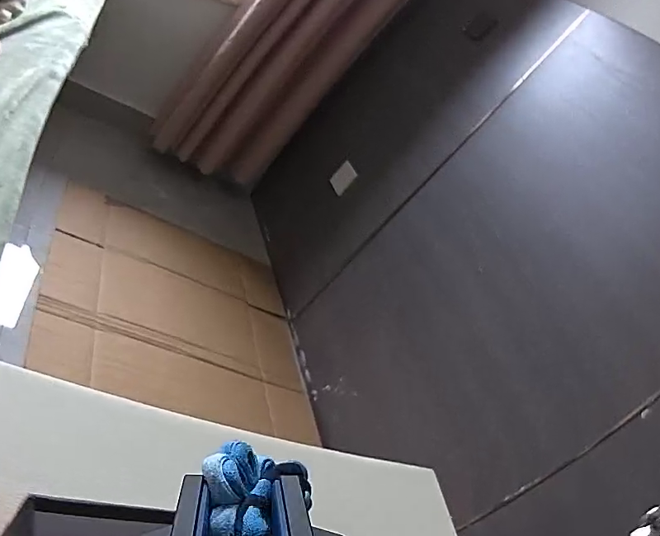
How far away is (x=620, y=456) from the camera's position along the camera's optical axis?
26.37 inches

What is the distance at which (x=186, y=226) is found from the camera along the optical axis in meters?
1.462

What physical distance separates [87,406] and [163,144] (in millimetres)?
1437

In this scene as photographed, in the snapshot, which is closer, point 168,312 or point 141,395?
point 141,395

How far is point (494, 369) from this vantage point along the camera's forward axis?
0.910m

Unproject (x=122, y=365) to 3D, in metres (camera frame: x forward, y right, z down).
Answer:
(0.914, -0.401, 0.184)

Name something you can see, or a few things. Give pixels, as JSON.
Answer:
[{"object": "soft blue knotted cord", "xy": [234, 504]}]

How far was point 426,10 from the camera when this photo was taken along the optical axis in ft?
5.014

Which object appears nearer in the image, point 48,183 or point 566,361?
point 566,361

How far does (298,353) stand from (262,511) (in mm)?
1263

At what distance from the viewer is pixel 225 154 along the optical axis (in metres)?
1.662

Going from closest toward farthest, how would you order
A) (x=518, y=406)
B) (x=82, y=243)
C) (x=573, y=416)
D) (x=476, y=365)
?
(x=573, y=416) < (x=518, y=406) < (x=476, y=365) < (x=82, y=243)

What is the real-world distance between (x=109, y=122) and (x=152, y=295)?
83.7 cm

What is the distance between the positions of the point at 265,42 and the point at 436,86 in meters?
0.526

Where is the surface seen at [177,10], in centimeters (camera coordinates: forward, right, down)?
(144.5, -44.2, -85.4)

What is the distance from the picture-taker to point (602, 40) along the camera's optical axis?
0.980 meters

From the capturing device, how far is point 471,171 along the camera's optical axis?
45.33 inches

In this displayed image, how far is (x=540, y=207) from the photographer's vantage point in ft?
3.193
